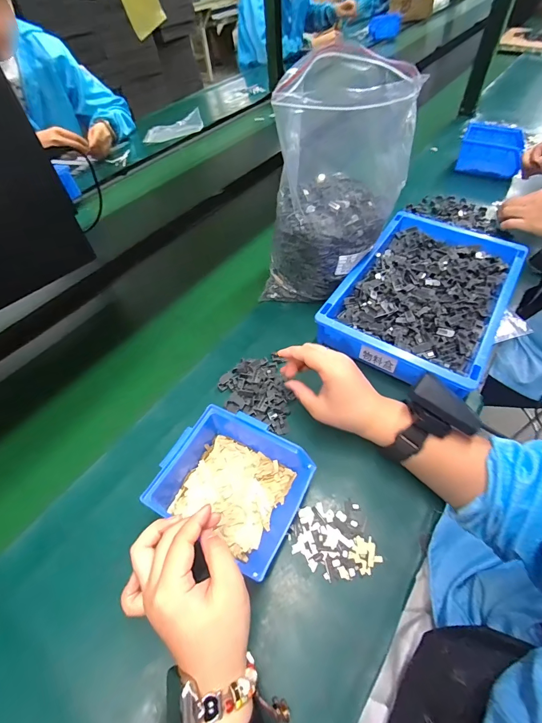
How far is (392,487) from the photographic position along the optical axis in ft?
1.241

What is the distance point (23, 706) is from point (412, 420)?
16.76 inches

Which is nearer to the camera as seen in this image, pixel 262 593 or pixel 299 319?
pixel 262 593

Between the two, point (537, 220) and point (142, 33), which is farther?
point (142, 33)

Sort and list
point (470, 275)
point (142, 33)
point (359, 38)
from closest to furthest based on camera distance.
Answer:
point (470, 275) → point (142, 33) → point (359, 38)

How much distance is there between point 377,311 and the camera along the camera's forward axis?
19.38 inches

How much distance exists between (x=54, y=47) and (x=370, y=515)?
5.124ft

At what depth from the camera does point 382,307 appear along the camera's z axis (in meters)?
0.492

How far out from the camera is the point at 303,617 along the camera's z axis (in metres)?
0.319

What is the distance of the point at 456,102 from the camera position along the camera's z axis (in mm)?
1019

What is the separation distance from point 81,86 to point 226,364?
126.6 centimetres

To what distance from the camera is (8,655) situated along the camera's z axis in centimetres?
30.0

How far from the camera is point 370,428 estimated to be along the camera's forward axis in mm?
364

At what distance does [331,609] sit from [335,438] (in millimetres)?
173

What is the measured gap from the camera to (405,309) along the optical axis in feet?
1.612

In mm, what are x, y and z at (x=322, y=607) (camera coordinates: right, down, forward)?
(48, 233, 323)

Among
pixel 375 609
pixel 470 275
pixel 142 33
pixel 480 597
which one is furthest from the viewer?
pixel 142 33

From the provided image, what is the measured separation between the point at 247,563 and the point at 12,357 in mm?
458

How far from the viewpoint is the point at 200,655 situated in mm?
235

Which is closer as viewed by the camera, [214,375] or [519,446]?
[519,446]

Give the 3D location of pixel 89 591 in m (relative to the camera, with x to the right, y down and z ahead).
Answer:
(-0.179, 0.226, 0.335)

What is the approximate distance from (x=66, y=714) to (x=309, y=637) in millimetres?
213

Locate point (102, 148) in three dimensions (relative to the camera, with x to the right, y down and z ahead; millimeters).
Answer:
(-506, -637, 1011)
